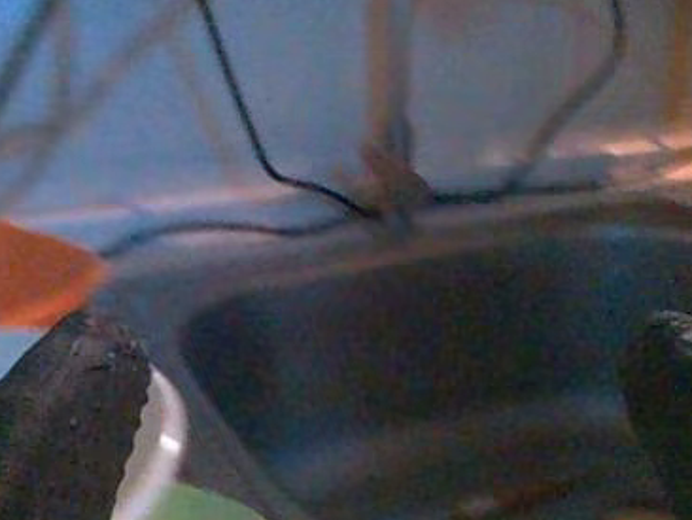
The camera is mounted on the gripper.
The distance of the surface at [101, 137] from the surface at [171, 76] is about 6.7 cm.
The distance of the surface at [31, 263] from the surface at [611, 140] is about 60.1 cm.
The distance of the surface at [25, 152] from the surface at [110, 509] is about 49.5 cm.
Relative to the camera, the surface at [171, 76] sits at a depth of 55.9 cm.
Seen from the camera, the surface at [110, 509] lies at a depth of 8.6 cm.
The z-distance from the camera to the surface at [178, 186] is 59.0 cm.
